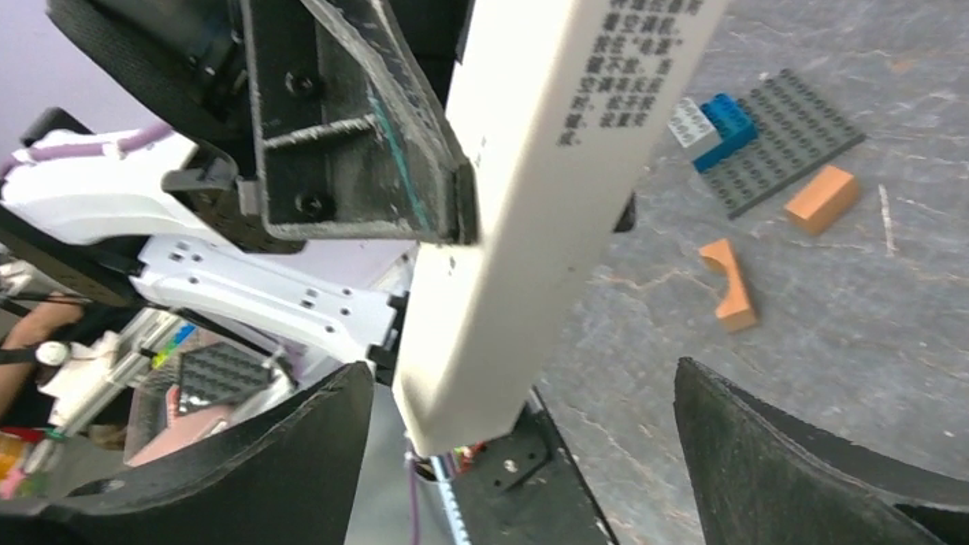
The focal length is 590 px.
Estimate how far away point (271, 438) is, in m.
0.09
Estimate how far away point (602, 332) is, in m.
0.56
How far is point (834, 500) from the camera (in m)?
0.07
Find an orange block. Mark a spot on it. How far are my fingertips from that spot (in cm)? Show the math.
Where the fingertips would meet: pixel (521, 374), depth ≈ 14.9 cm
Orange block: pixel (830, 193), depth ≈ 46.4 cm
Forward = object depth - fingertip depth = 46.4 - 14.9 = 31.5 cm
Right of the fingertips ≈ 24.1 cm
Down from the fingertips ≈ -10.5 cm
Distance = √(forward² + right² + down²) = √(31.5² + 24.1² + (-10.5)²) = 41.0 cm
